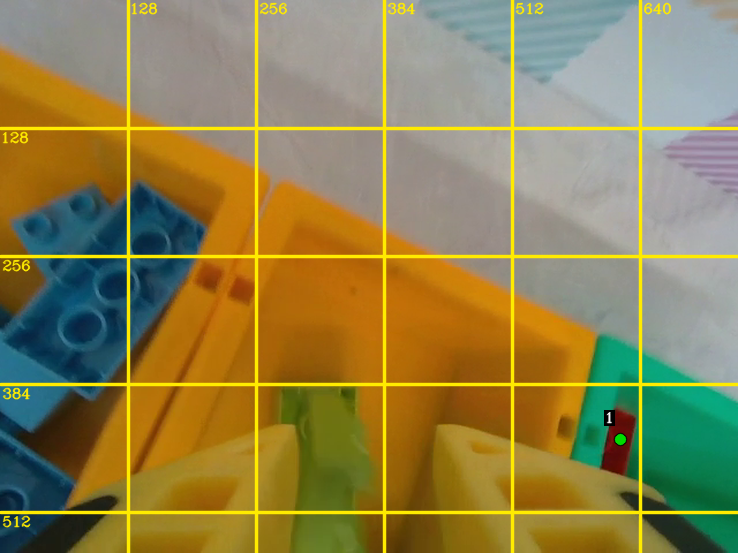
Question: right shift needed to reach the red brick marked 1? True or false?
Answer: true

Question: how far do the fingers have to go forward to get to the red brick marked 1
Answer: 3 inches

